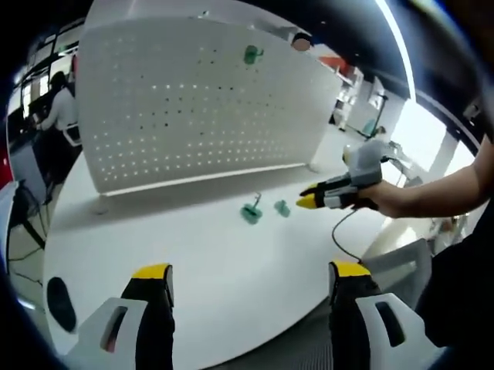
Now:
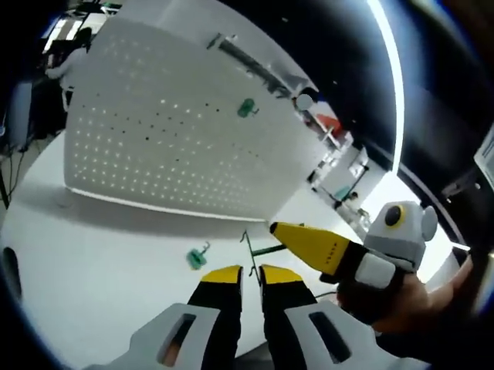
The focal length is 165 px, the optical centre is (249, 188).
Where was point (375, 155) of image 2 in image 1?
[389, 83]
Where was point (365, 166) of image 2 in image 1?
[383, 96]
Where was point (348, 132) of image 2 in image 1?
[356, 68]
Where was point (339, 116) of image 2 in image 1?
[340, 54]
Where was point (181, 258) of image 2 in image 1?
[235, 216]
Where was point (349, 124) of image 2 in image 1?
[353, 59]
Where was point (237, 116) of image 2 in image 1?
[244, 64]
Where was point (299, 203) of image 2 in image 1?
[332, 144]
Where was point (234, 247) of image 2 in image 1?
[284, 192]
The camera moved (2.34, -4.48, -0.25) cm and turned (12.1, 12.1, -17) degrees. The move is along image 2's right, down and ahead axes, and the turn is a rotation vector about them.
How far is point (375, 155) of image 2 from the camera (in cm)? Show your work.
In image 1: (389, 83)
Lens distortion: too large to triangulate
Depth ≈ 421.3 cm
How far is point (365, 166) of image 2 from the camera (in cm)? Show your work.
In image 1: (383, 96)
Lens distortion: too large to triangulate
Depth ≈ 183.9 cm
